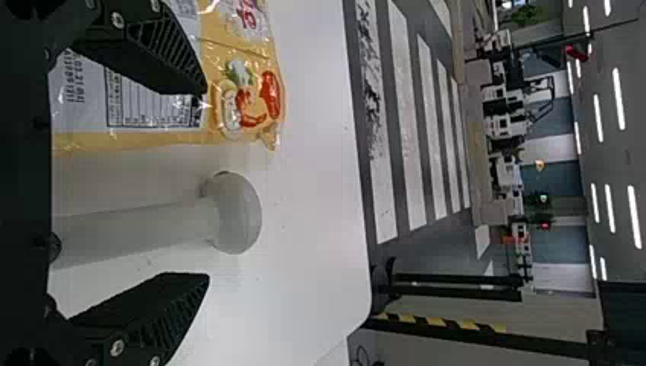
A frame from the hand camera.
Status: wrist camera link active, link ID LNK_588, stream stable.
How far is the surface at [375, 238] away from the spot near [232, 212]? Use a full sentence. The surface at [375, 238] and the spot near [232, 212] sit about 2.2 m from each other.
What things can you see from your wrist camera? I can see a shiny yellow and white food packet, a pale cylindrical object with a rounded end, a white table, black gripper fingers, a striped floor and a room with ceiling lights.
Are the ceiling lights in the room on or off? The ceiling lights are on.
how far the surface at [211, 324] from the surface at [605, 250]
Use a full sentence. distance from the surface at [211, 324] to the surface at [605, 250] is roughly 12.4 m
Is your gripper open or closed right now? It's open.
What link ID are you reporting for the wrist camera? LNK_588
